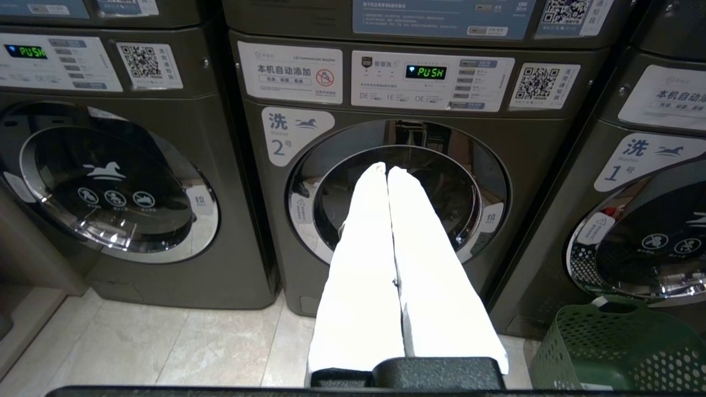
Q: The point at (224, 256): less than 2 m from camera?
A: Yes.
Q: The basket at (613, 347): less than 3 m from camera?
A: Yes.
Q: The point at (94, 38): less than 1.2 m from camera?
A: Yes.
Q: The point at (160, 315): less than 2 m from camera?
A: Yes.
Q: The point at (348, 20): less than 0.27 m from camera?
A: No.
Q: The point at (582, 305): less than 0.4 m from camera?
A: No.
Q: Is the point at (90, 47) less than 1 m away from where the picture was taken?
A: Yes.
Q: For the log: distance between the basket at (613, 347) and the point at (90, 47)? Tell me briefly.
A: Best guess: 1.587 m.
